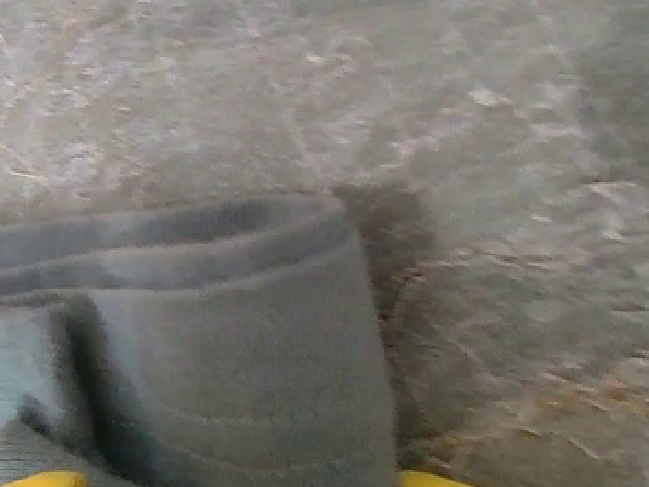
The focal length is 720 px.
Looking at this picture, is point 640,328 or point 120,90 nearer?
point 640,328

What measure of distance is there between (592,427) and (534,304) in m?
0.01

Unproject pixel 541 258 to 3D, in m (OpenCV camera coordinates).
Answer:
(0.024, 0.002, 0.084)

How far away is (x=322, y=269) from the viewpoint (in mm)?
85

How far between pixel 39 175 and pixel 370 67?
59 millimetres

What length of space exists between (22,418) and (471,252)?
2.68 inches

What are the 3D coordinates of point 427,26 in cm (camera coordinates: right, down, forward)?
(1.2, -2.5, 8.5)

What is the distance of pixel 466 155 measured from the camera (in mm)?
86

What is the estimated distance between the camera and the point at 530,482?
8.9 cm

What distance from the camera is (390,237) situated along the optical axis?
0.298 ft

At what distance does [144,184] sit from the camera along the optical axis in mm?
105

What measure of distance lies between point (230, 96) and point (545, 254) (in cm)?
4.5

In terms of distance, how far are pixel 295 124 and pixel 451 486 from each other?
0.158 ft

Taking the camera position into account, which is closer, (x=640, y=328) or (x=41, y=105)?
(x=640, y=328)

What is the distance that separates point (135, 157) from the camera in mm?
105

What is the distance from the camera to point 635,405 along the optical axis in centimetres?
8.3

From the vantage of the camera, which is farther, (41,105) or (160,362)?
(41,105)

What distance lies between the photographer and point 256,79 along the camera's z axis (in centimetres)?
9.5

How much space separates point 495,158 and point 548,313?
0.061 feet

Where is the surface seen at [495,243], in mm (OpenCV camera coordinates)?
(19, 0, 86)

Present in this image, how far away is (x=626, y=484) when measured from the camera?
0.08m
